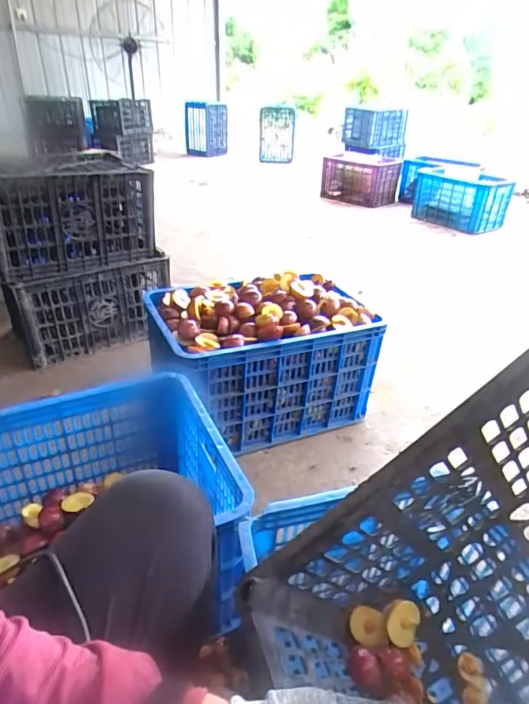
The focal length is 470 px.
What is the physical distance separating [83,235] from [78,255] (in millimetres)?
70

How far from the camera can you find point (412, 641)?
60.9cm

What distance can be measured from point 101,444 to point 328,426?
509 millimetres

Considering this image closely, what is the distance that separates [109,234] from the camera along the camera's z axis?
4.419 feet

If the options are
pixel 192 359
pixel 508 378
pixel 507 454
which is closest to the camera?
pixel 508 378

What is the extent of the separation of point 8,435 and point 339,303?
2.457ft

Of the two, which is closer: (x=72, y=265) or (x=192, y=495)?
(x=192, y=495)

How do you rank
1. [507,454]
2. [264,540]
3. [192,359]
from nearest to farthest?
1. [507,454]
2. [264,540]
3. [192,359]

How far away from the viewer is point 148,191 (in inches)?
54.22

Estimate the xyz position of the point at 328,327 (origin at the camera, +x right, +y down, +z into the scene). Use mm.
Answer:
(148, -56, 1082)

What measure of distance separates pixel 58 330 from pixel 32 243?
0.893ft

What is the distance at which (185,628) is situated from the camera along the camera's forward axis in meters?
0.48

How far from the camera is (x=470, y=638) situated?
593mm

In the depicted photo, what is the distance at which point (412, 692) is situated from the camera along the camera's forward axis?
1.891 feet

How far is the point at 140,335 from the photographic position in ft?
5.10

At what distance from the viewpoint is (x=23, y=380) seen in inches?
56.98

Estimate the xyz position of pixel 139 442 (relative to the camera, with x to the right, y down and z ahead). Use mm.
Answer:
(-250, 181, 934)

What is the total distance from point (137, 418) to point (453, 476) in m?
0.60

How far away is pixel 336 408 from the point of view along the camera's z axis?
109.6 cm

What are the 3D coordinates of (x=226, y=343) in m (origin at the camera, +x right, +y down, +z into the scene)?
(-0.083, -0.018, 1.022)

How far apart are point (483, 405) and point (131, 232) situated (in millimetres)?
1199

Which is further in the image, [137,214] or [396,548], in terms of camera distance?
[137,214]

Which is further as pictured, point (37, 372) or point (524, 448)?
point (37, 372)
